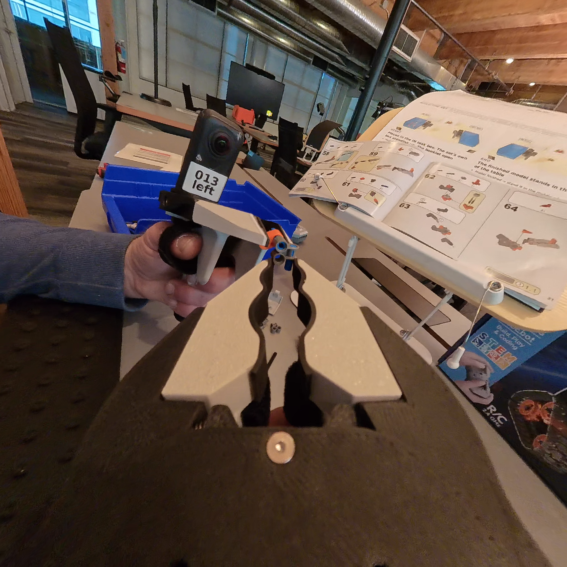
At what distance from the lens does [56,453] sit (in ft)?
0.546

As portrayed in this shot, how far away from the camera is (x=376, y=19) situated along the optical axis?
3.938 m

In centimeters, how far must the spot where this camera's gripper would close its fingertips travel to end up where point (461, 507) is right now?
12.7

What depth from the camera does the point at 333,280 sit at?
1.676 feet

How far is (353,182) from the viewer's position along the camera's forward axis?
13.12 inches

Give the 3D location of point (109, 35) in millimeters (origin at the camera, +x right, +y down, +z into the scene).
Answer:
(-2354, -3346, 3211)

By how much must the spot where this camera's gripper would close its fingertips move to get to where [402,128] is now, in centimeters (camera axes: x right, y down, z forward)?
(18.2, -22.4, 21.4)

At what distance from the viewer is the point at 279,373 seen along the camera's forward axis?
0.295 metres

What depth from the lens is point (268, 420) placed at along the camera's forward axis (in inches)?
9.38

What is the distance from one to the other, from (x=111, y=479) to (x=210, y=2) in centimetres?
781.9

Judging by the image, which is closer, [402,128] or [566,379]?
[566,379]

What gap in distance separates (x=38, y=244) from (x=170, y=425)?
0.993 ft

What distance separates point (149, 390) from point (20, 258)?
0.972 feet

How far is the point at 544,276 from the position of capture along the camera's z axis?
0.780 feet

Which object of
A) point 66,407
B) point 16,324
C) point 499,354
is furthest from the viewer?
point 499,354

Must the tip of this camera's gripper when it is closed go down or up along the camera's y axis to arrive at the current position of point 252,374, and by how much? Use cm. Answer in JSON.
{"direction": "down", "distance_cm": 4.1}

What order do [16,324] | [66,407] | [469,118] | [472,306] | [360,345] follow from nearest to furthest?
[360,345]
[66,407]
[16,324]
[469,118]
[472,306]

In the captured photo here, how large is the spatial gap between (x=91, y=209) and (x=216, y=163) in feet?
1.258

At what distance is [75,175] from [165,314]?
3.113 meters

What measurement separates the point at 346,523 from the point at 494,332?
39.9 centimetres

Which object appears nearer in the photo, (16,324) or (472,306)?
(16,324)

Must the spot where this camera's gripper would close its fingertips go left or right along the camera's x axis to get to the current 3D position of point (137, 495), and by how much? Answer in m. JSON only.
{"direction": "left", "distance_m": 0.027}

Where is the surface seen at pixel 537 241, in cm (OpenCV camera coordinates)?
(27.0, -4.5, 25.3)

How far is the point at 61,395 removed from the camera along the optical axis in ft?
0.638

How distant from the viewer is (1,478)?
0.150 meters

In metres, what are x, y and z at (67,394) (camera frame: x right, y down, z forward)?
(-0.178, 0.092, 0.196)
